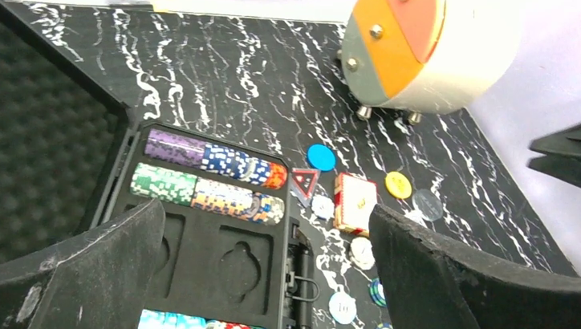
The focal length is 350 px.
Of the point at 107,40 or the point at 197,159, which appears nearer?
the point at 197,159

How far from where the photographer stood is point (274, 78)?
63.7 cm

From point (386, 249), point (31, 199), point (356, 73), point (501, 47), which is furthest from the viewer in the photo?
point (356, 73)

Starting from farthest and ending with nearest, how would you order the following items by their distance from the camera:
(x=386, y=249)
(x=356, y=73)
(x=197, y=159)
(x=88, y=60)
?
(x=356, y=73), (x=88, y=60), (x=197, y=159), (x=386, y=249)

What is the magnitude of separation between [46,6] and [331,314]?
24.54 inches

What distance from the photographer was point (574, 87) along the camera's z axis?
2.319 ft

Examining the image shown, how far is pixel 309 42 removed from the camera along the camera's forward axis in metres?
0.734

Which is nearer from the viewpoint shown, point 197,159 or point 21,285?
point 21,285

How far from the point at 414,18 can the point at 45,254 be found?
22.17 inches

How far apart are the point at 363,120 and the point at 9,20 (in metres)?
0.547

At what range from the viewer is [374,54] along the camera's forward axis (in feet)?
1.994

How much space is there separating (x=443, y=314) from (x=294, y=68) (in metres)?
0.626

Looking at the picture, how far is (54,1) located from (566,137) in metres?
0.740

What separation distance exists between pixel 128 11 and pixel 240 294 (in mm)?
503

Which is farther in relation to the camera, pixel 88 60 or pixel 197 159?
pixel 88 60

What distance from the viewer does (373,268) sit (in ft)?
1.696

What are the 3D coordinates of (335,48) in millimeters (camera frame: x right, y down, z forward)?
(97, -251, 760)

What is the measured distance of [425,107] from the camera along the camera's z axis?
2.062 feet

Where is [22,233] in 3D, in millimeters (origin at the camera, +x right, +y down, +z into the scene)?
(-243, 63, 298)

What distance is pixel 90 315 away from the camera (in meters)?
0.088

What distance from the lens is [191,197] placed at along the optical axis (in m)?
0.390

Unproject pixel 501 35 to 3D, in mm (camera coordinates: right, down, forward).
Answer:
(318, -195, 541)

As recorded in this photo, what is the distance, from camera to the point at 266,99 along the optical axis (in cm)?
60.3
